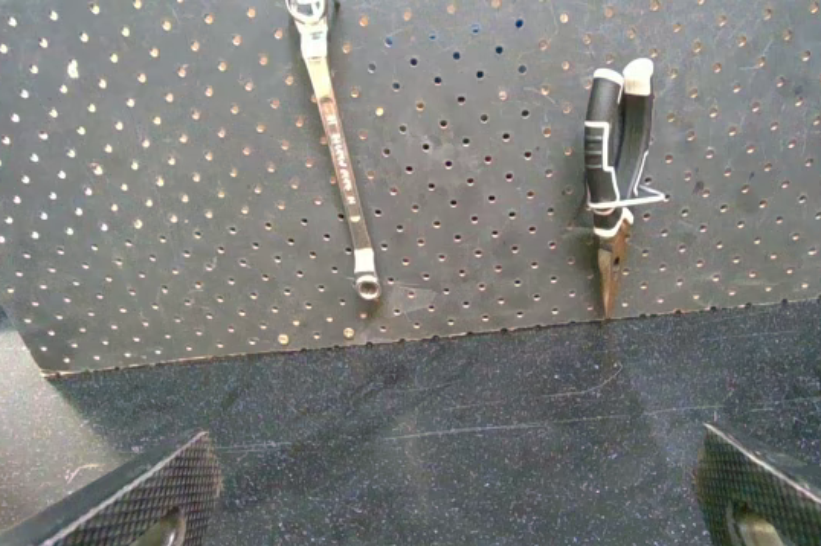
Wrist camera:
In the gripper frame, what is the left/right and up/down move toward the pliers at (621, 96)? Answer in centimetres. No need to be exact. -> 9 centimetres right, 4 centimetres up.
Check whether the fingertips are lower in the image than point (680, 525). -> No.
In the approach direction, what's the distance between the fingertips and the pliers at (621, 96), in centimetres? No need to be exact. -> 24 centimetres.
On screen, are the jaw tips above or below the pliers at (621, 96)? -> Below.
